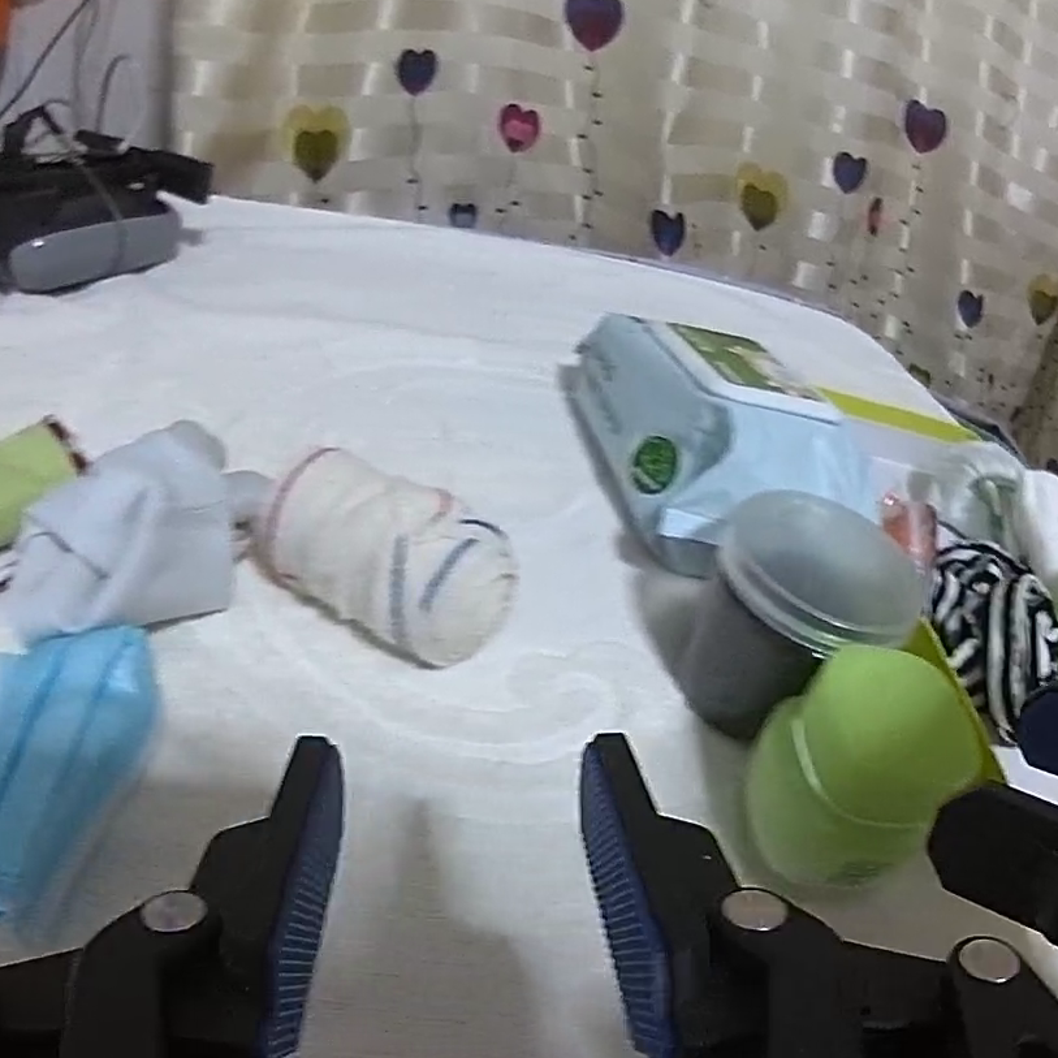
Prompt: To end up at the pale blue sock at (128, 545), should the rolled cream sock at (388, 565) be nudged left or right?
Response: left

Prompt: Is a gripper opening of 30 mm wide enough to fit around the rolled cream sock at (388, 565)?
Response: no

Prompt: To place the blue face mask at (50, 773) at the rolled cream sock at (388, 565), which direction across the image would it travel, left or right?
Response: right

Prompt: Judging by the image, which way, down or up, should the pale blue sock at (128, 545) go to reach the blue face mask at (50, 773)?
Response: down

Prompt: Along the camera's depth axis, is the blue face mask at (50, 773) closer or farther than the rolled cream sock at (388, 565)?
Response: closer

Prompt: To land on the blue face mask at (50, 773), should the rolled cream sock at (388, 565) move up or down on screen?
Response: down

